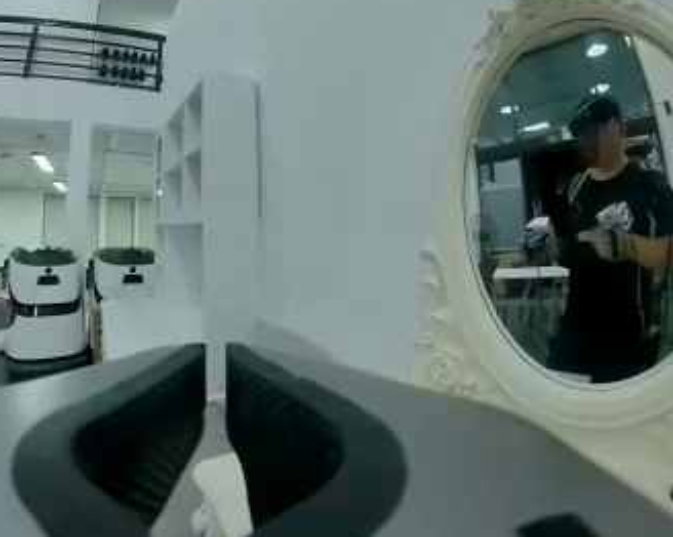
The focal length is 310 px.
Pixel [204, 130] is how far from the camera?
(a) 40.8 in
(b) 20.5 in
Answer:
a
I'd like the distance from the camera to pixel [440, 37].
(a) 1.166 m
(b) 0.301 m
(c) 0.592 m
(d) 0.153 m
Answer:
c
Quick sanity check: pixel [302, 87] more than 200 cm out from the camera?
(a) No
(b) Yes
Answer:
a
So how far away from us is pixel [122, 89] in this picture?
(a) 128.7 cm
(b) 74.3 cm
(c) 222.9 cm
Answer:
c
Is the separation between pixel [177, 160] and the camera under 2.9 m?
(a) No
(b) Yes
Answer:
b
